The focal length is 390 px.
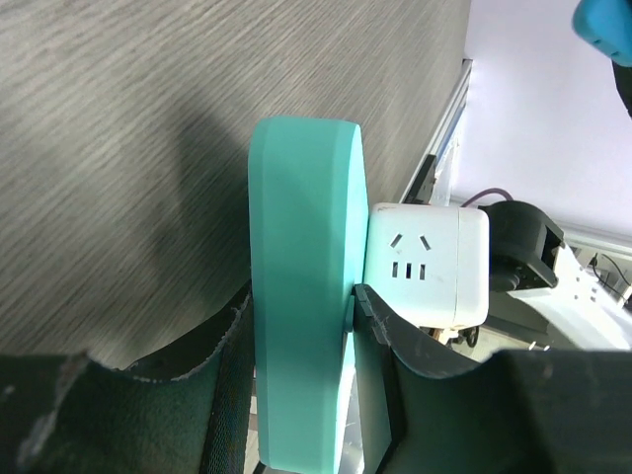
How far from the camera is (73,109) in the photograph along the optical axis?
0.089 metres

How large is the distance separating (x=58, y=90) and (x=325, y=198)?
2.69 inches

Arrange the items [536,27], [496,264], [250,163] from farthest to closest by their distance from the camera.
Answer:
[536,27]
[496,264]
[250,163]

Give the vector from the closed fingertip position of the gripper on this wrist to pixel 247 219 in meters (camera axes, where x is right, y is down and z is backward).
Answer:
(-0.026, -0.027, -0.016)

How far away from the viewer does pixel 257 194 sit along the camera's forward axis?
0.112 meters

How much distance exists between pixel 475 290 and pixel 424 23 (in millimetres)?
240

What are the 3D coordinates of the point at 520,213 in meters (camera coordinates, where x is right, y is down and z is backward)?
(0.196, -0.025, -0.371)

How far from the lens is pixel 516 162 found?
0.662 metres

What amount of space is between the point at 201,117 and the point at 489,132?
0.631 metres

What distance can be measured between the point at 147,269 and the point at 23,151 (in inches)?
1.99

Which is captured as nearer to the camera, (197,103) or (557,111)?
(197,103)

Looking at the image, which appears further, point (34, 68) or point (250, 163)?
point (250, 163)

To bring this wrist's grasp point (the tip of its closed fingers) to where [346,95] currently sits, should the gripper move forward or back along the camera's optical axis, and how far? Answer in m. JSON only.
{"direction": "forward", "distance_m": 0.069}

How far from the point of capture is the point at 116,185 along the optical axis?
0.104 m

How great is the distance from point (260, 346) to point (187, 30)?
98 millimetres

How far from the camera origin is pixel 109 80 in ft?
0.310

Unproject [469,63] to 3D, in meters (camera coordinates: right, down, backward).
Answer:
(0.222, -0.255, -0.560)

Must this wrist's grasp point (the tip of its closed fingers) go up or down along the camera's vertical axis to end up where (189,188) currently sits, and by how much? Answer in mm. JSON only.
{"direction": "up", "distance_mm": 35}

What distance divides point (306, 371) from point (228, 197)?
71 millimetres

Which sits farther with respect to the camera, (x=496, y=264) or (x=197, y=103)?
(x=496, y=264)

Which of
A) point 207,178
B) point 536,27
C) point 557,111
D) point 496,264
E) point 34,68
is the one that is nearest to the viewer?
point 34,68

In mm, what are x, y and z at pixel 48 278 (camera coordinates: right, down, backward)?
(-66, 10, -95)

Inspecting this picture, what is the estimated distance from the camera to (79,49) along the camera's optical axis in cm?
8.6

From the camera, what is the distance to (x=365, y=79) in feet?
0.776

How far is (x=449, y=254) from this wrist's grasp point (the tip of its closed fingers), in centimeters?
7.5

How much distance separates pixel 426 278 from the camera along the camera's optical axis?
0.181 m

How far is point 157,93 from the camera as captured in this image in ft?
0.354
